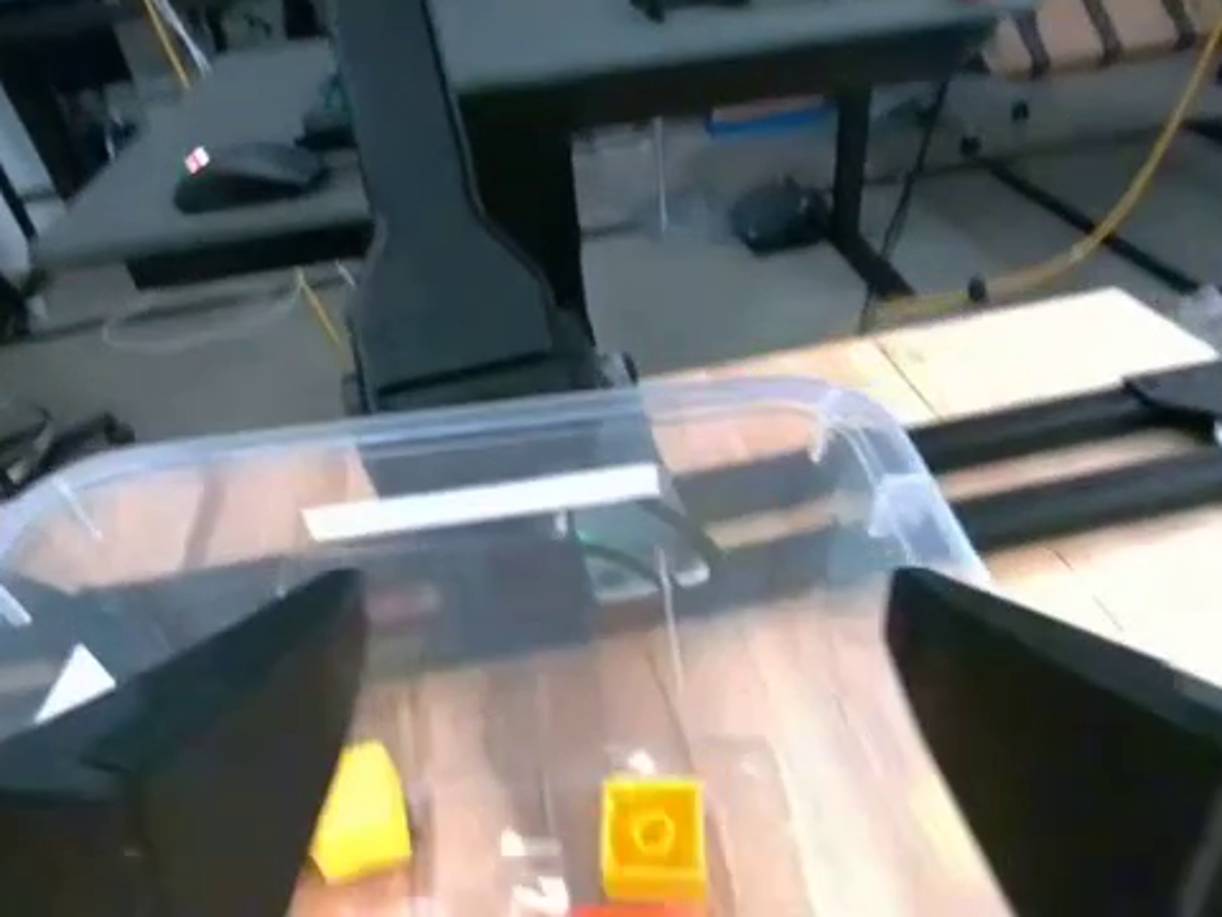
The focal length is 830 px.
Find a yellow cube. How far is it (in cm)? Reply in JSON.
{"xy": [653, 824], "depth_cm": 27.3}
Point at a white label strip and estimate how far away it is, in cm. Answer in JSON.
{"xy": [630, 482], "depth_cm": 24.8}
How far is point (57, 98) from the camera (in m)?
2.880
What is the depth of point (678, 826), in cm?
26.8
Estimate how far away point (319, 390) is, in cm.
207.3
